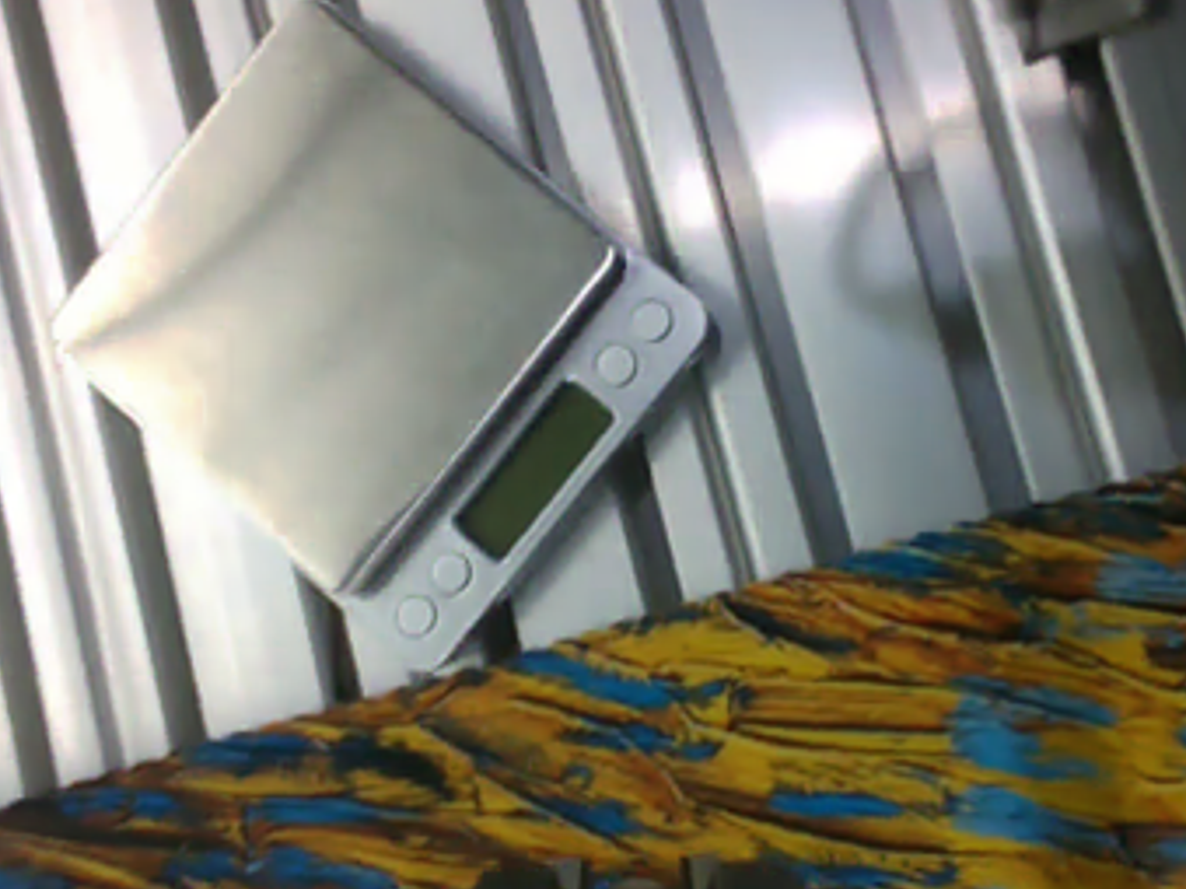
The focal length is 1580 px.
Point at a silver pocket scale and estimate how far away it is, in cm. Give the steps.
Position in the image: (372, 327)
Edge pixels: (159, 180), (567, 510)
Size in pixels = sqrt((567 - 159)^2 + (510 - 180)^2) = 525 px
Real size: about 12.3 cm
Distance = focal length * real size / size in pixels = 1580 * 12.3 / 525 = 37.0 cm
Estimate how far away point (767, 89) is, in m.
0.356
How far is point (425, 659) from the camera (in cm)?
35.1
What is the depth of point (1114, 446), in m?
0.336
